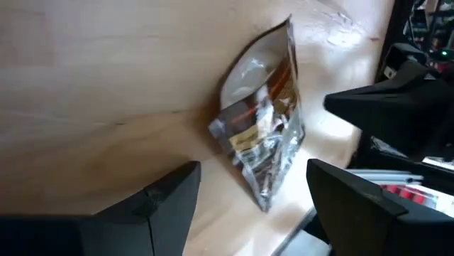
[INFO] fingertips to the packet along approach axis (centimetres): 1.3
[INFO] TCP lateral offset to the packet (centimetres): right by 0.4
